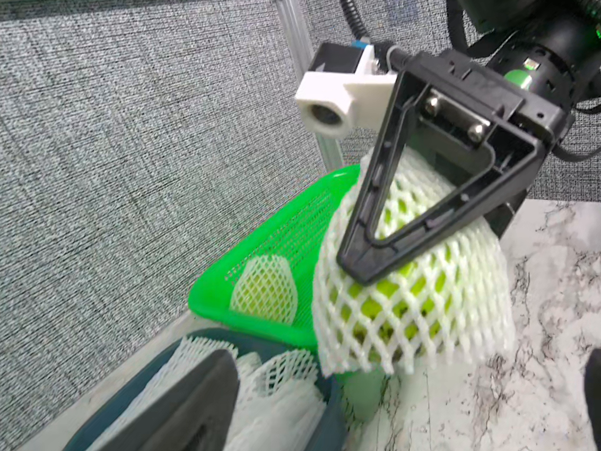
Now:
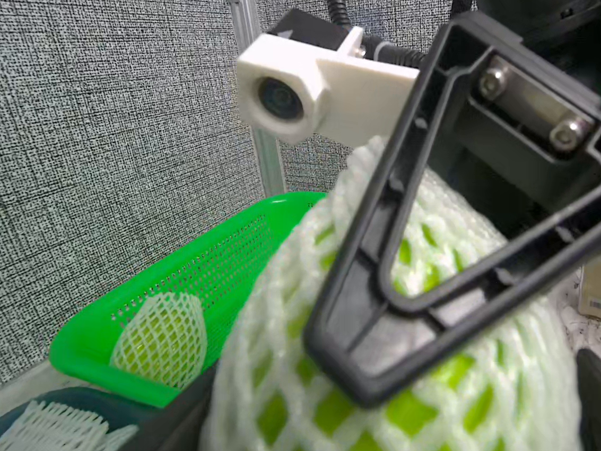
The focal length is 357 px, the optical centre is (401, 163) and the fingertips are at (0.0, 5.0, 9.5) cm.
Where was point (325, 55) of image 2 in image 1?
[348, 80]
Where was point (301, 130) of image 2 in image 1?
[344, 131]
